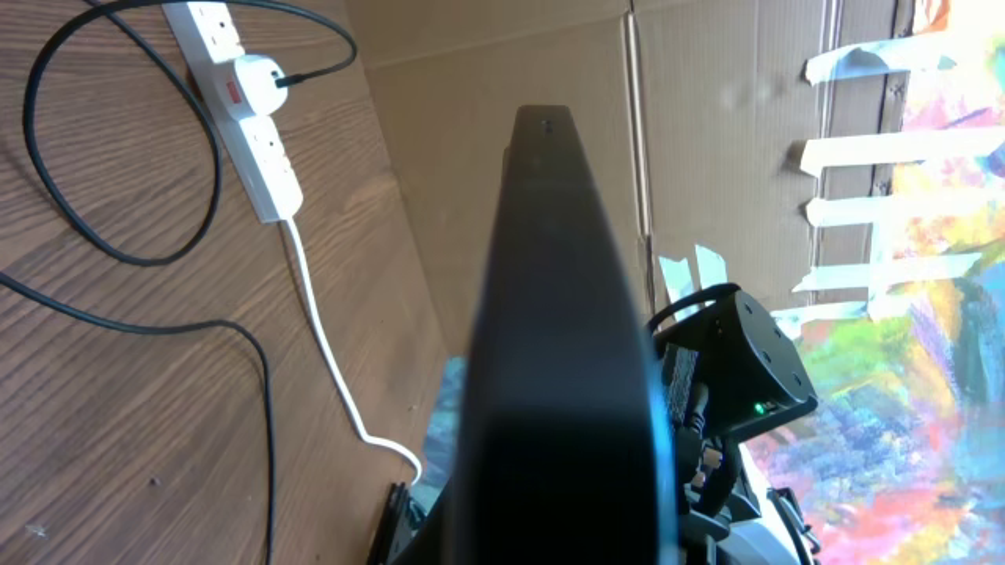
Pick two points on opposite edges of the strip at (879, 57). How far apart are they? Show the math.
Real size ≈ 21.3 cm
Edges: (806, 66), (947, 50)
Apparent size = √((947 - 806)² + (66 - 50)²) = 142 px
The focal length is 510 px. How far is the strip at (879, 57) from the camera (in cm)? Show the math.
Distance from the camera = focal length · real size / apparent size = 510 · 21.3 / 142 = 76.5 cm
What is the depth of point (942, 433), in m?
1.14
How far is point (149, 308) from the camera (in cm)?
36.6
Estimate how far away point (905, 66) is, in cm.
80.9
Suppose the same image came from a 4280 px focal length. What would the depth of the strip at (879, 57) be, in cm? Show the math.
Distance from the camera = focal length · real size / apparent size = 4280 · 21.3 / 142 = 642.0 cm
